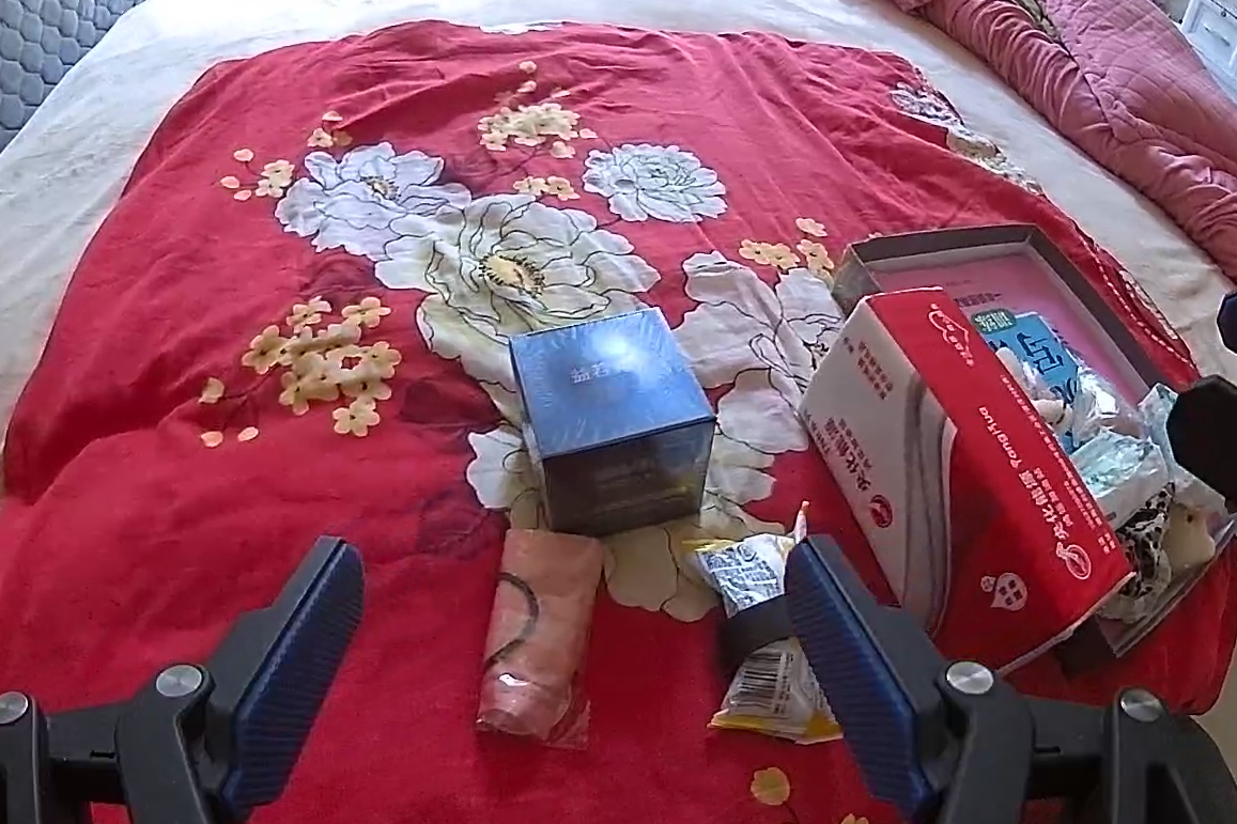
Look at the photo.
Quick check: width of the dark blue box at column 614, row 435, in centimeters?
7 centimeters.
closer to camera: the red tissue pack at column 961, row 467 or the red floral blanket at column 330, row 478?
The red tissue pack.
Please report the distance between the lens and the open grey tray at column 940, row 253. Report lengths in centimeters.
43 centimeters.
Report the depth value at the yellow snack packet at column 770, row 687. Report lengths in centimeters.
23 centimeters.
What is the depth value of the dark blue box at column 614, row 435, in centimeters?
26 centimeters.
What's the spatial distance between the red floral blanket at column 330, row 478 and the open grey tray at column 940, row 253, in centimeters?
43 centimeters.
